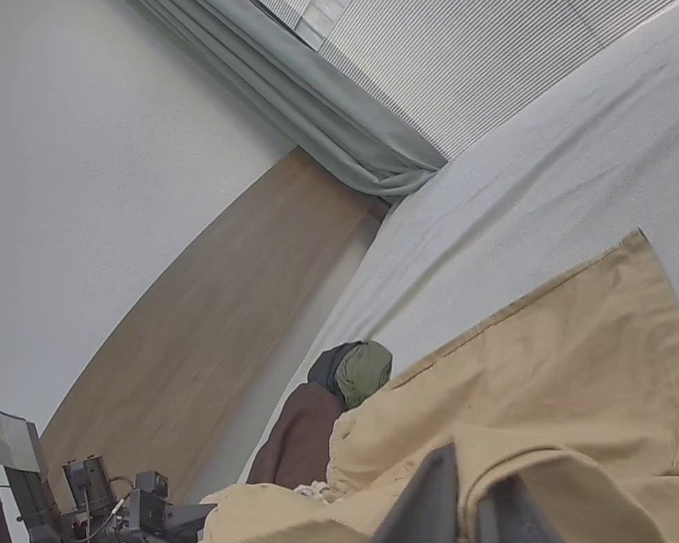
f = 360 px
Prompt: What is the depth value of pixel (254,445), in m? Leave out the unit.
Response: 0.983

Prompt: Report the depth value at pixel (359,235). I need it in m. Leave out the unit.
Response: 1.415

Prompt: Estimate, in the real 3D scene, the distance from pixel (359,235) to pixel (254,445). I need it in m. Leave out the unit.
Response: 0.825

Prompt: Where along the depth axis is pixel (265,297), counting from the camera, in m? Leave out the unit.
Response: 1.170

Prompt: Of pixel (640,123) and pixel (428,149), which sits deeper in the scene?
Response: pixel (428,149)

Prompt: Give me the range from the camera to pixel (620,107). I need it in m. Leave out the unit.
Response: 0.425

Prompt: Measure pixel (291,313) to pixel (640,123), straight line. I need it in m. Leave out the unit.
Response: 1.056

